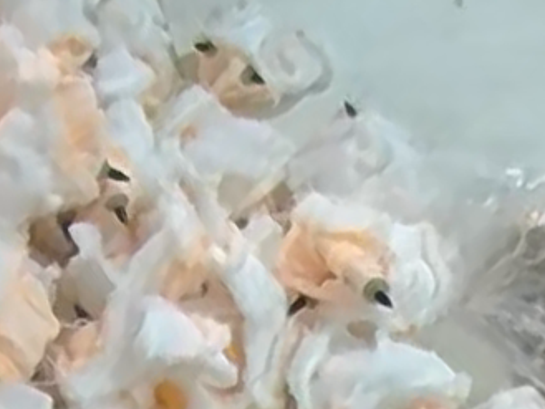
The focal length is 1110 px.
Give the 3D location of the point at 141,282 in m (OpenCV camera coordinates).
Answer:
(-0.045, 0.027, 0.374)

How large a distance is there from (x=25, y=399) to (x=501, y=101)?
0.298m

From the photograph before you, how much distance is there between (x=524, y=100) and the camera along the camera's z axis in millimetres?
537

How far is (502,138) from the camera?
0.519 m

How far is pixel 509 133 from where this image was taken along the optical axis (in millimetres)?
522

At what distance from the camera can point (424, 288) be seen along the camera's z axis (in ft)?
1.268

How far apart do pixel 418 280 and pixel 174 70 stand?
0.611ft

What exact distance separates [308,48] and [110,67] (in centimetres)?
12.4

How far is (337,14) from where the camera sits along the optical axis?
0.558 meters

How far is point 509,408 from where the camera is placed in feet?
1.224

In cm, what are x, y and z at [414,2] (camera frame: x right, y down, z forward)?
(7.2, -10.3, 57.6)

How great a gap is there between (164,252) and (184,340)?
0.049 metres

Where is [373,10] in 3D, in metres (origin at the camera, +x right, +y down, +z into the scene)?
(0.050, -0.097, 0.567)

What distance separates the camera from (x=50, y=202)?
14.59 inches

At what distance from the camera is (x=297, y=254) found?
0.384m

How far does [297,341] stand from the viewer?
379 millimetres

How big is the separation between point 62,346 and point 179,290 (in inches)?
2.12
